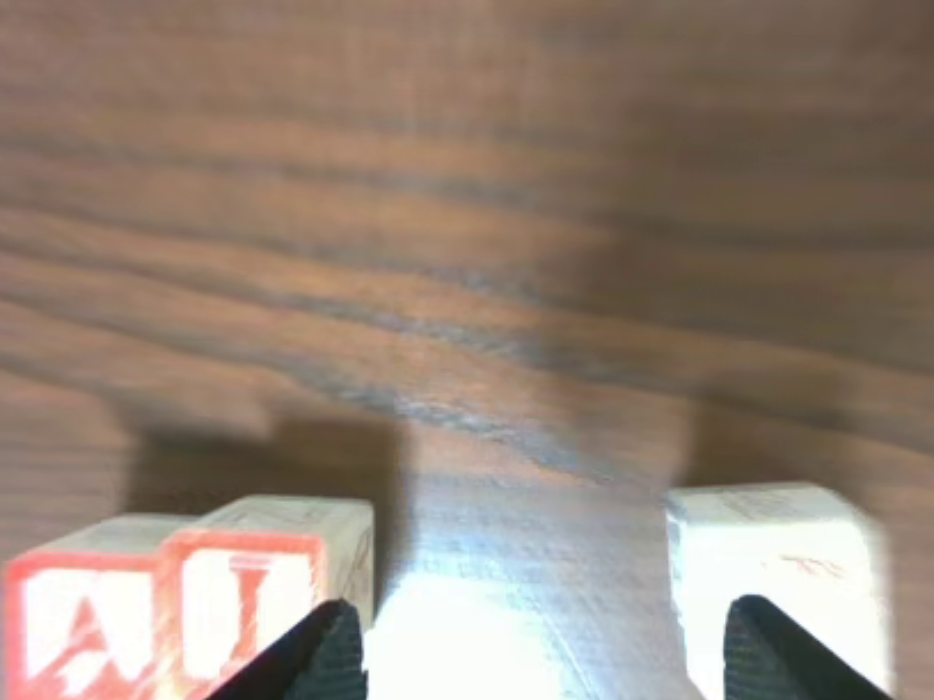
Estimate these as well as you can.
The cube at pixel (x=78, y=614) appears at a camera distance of 13.5cm.
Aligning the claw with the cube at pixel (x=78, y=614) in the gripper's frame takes 8.3cm to the left and 2.3cm down.
